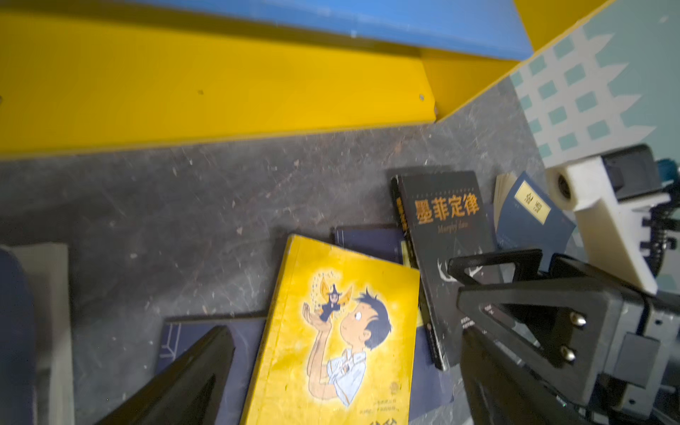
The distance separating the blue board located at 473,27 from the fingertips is 264 millimetres.
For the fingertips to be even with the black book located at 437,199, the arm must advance 219 millimetres.
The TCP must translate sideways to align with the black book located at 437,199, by 126 millimetres to the right.
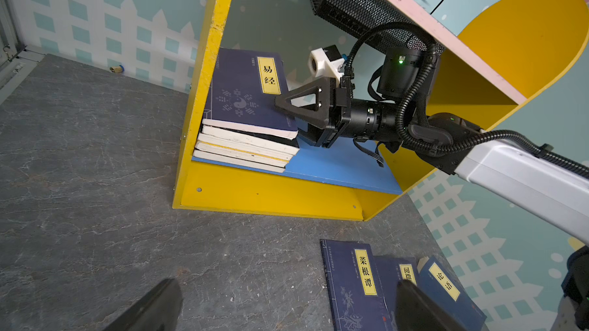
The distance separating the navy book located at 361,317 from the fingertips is 436 millimetres.
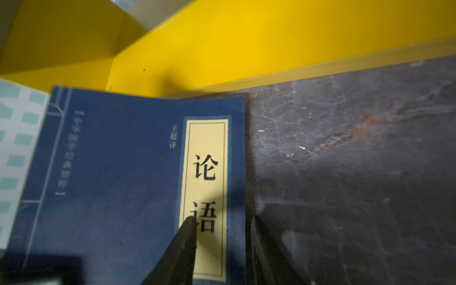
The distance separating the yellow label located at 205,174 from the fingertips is 31 millimetres.
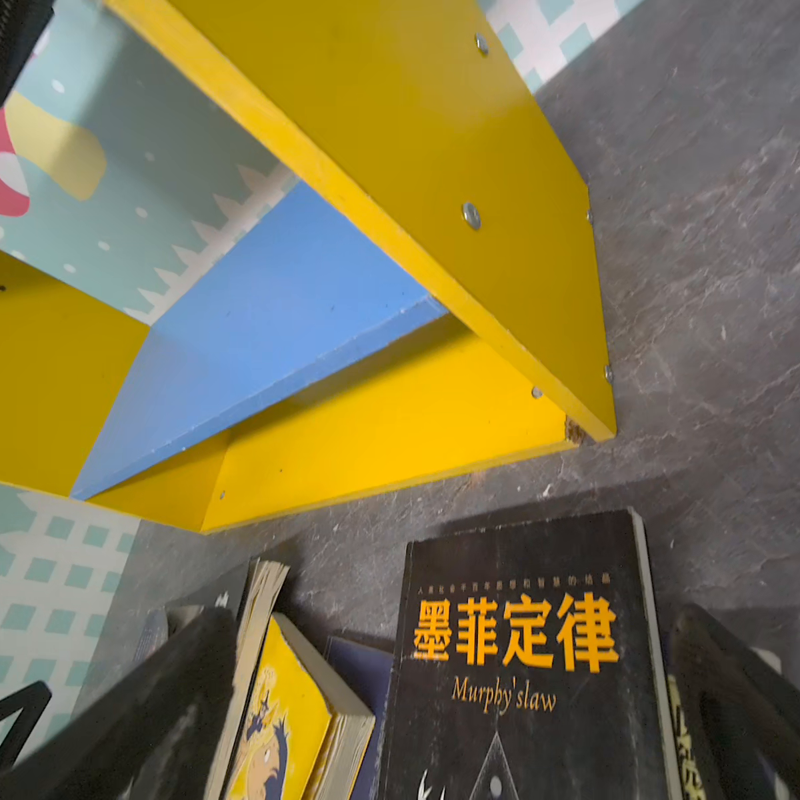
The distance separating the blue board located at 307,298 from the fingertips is 212 millimetres.
